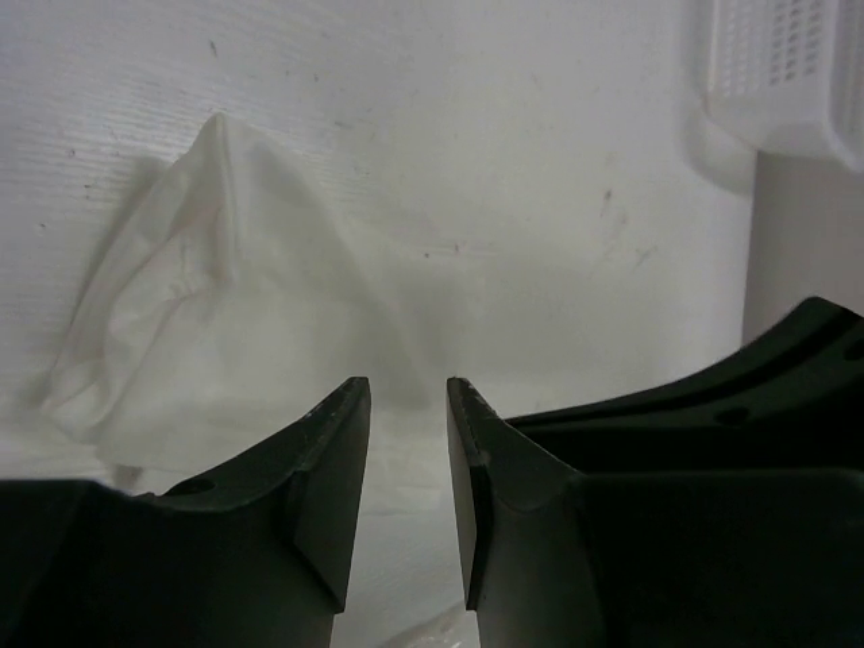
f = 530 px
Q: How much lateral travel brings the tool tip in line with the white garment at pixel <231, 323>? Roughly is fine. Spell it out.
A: left by seven centimetres
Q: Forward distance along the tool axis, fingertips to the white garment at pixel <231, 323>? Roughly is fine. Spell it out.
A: five centimetres
